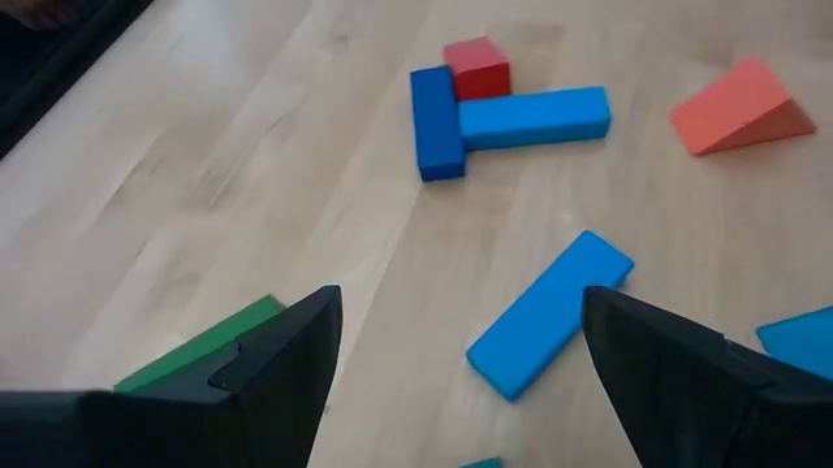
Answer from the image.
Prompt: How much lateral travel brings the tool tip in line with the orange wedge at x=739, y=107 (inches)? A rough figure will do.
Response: 5 inches to the right.

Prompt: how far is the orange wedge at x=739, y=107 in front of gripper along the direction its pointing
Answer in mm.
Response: Roughly 107 millimeters.

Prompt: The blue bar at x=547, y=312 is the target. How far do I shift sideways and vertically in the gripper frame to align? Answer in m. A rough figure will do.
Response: 0.04 meters to the right, then 0.03 meters down.

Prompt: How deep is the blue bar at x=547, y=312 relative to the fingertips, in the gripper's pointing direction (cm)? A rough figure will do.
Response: Roughly 5 centimeters.

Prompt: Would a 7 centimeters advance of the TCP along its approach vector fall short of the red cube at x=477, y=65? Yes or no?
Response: Yes.

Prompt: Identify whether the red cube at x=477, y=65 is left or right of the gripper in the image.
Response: Right.

